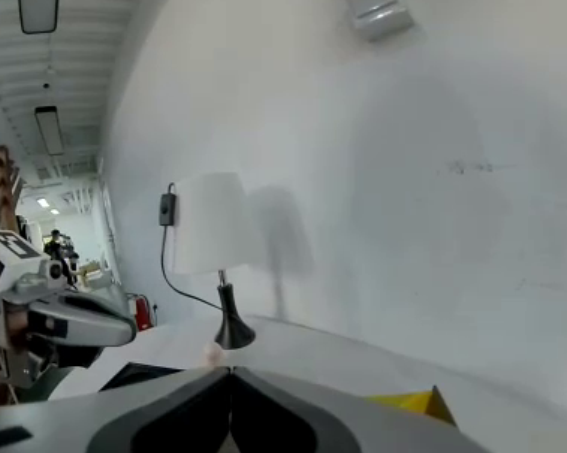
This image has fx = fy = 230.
the spot at pixel [50, 172] or the spot at pixel [74, 103] farther away: The spot at pixel [50, 172].
nearest to cam (the spot at pixel [41, 217]|the spot at pixel [392, 211]): The spot at pixel [392, 211].
the spot at pixel [258, 90] vs the spot at pixel [94, 171] nearer: The spot at pixel [258, 90].
viewer distance to the spot at pixel [190, 169]: 0.79m.
spatial distance the spot at pixel [258, 90] to the spot at pixel [41, 217]: 5.24m.
the spot at pixel [190, 169]–the spot at pixel [94, 171] distance: 4.07m.
